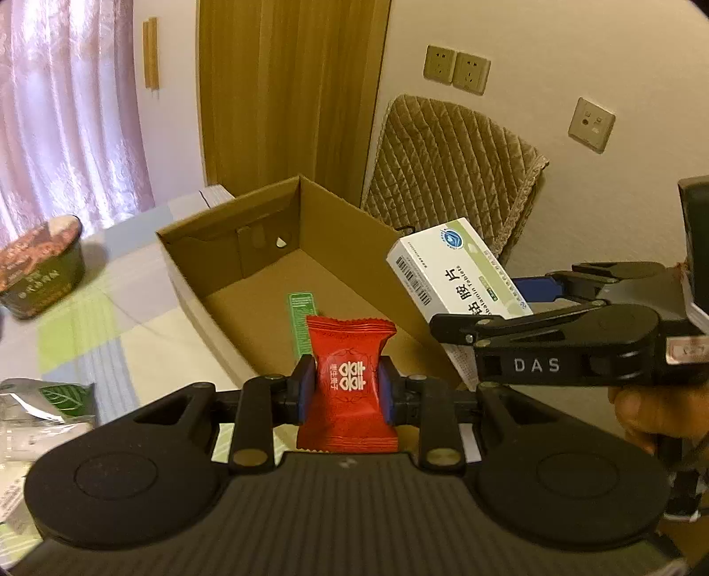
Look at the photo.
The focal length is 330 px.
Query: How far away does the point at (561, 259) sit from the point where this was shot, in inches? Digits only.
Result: 25.1
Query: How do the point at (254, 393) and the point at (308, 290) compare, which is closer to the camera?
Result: point at (254, 393)
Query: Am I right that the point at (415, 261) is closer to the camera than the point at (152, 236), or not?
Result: yep
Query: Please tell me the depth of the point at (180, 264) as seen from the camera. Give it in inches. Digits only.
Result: 14.3
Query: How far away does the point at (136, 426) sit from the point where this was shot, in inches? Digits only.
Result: 2.4
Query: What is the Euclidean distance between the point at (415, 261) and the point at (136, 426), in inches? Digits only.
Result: 7.2
